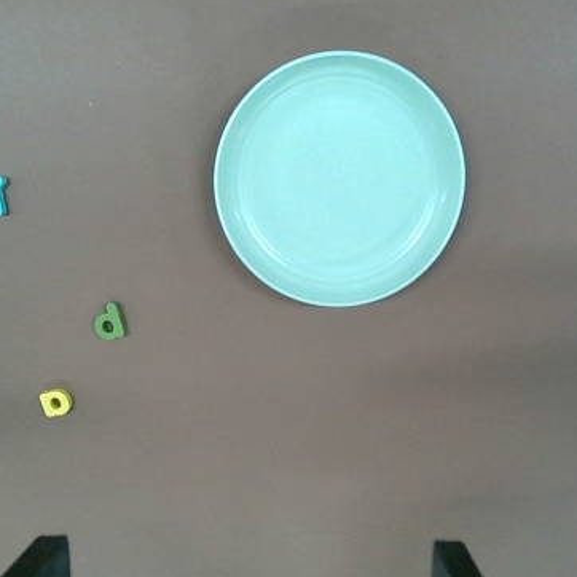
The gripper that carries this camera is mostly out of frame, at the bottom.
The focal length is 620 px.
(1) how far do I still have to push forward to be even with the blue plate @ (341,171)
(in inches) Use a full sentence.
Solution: Measured along the approach axis, the fingertips are short of the blue plate @ (341,171) by 14.2 inches.
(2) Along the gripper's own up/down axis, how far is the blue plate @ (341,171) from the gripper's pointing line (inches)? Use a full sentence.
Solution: In the eye-in-hand camera, the up/down gap between the gripper's aim and the blue plate @ (341,171) is 5.8 inches up.
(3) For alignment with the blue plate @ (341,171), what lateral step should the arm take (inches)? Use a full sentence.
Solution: The arm's lateral step to align the jaws with the blue plate @ (341,171) is 2.0 inches right.
